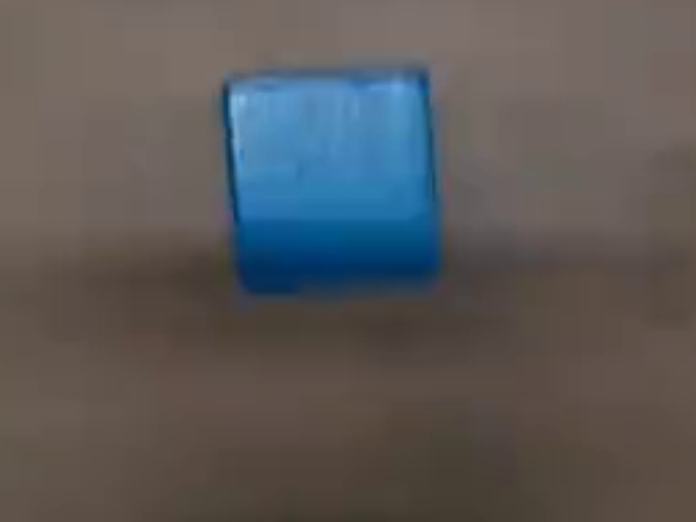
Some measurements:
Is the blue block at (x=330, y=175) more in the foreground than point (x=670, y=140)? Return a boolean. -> true
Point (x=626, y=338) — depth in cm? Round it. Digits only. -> 31
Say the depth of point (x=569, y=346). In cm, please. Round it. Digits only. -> 31
